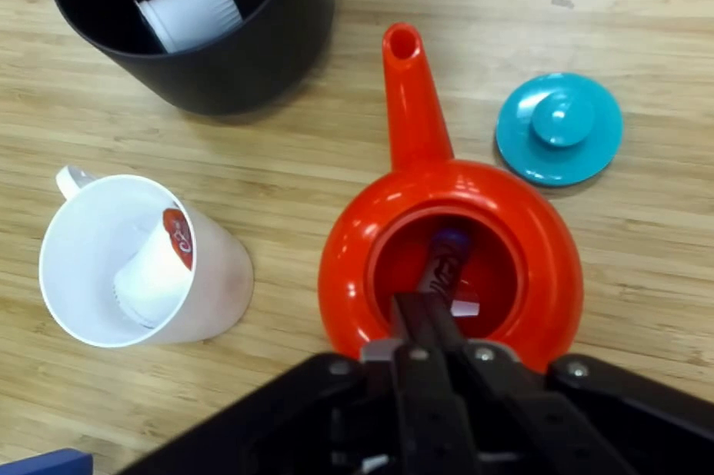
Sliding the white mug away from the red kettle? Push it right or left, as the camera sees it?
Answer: Left.
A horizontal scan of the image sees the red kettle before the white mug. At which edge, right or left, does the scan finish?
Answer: Left.
